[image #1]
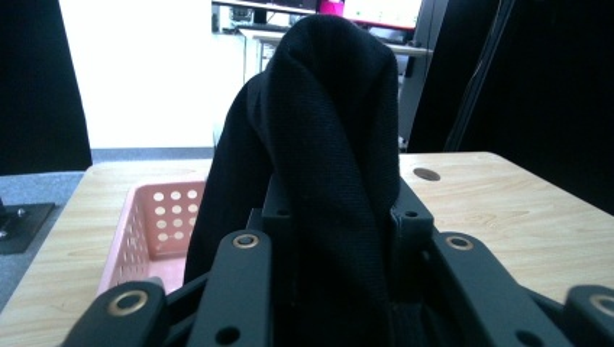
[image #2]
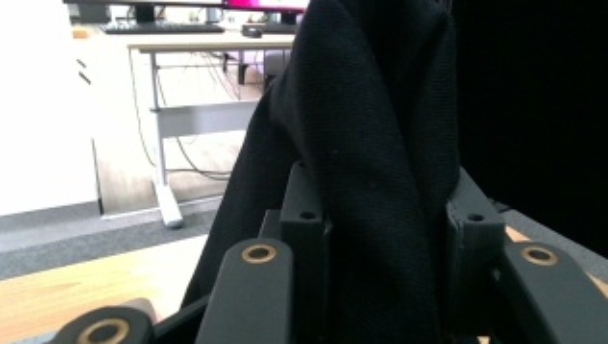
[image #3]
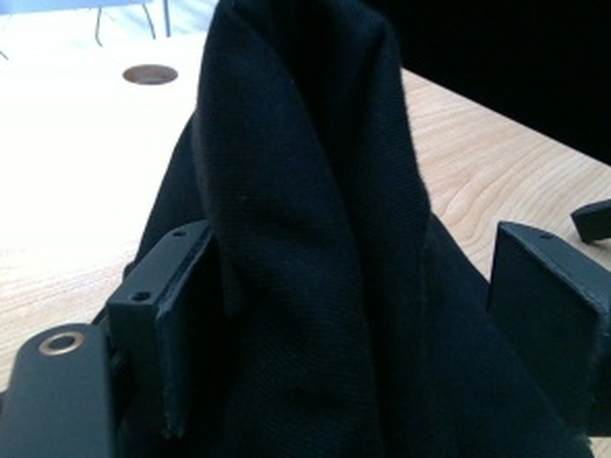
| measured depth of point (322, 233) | 8 centimeters |
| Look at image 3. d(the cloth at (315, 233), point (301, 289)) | 1 centimeter |
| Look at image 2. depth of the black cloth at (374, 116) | 8 centimeters |
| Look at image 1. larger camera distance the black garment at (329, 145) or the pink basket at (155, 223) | the pink basket |
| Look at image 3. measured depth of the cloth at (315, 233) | 8 centimeters |
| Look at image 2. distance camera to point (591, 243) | 124 centimeters |
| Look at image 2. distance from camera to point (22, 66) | 159 centimeters |
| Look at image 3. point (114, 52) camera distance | 45 centimeters |
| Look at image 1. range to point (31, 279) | 28 centimeters |
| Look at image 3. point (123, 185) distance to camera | 29 centimeters |
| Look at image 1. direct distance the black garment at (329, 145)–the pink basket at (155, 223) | 28 centimeters |
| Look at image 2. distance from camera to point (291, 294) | 6 centimeters |
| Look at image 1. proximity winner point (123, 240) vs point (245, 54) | point (123, 240) |
